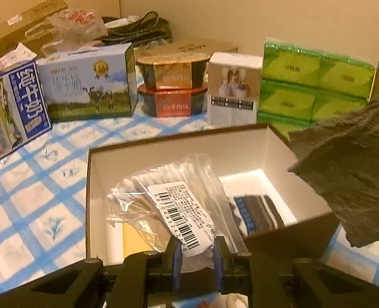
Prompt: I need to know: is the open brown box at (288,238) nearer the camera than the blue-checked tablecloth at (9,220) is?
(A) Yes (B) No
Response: (A)

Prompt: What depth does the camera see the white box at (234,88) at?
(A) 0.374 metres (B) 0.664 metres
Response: (B)

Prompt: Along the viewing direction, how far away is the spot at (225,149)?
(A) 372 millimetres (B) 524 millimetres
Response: (B)

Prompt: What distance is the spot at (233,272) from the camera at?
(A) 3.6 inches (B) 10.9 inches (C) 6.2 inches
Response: (A)

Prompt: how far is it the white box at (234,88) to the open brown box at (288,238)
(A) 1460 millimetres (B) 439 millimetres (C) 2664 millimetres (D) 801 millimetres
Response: (B)

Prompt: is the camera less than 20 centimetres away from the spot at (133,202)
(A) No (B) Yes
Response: (B)

